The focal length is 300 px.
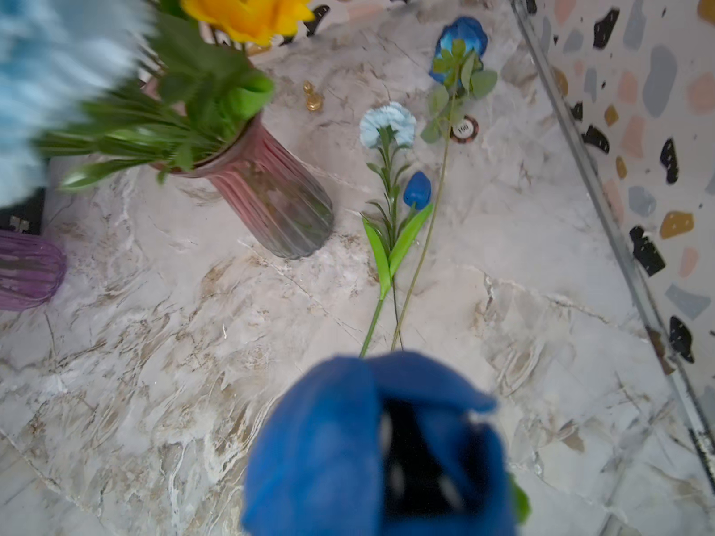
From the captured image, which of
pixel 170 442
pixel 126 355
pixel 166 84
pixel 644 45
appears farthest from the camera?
pixel 126 355

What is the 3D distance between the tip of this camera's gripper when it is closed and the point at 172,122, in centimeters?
15.2

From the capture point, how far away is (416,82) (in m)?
0.438

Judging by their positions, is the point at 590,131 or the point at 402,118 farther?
the point at 590,131

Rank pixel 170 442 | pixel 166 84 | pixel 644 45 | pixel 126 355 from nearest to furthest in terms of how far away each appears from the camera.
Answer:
pixel 166 84, pixel 644 45, pixel 170 442, pixel 126 355

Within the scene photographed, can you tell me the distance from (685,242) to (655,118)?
0.421ft

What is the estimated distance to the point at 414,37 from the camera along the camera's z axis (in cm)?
45.6

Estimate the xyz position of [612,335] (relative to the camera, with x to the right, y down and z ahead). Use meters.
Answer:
(0.280, 0.069, 0.324)

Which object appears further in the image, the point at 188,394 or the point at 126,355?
the point at 126,355

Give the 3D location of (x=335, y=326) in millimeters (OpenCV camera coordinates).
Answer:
(-27, 68, 380)

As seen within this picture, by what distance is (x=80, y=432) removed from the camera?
16.08 inches

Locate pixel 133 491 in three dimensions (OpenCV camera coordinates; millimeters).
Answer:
(-277, 258, 379)

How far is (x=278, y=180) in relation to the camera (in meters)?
0.280

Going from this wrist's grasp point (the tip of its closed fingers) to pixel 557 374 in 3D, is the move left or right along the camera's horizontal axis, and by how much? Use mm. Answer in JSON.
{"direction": "right", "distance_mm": 217}

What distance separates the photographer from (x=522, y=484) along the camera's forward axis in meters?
0.309

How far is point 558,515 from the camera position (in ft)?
0.976

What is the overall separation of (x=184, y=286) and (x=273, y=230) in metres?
0.198

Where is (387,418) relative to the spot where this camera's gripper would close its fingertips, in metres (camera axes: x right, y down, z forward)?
(0.005, -0.016, -0.023)

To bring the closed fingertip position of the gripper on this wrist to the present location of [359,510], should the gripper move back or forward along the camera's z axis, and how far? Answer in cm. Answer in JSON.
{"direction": "back", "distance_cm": 3.5}

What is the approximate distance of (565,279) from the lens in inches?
13.55

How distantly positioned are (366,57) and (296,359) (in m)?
0.429

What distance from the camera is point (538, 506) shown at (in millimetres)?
302

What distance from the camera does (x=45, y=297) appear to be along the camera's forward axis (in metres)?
0.457

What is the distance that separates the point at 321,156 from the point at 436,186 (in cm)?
16.9

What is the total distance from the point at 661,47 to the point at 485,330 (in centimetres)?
32.2

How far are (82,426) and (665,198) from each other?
76.1cm
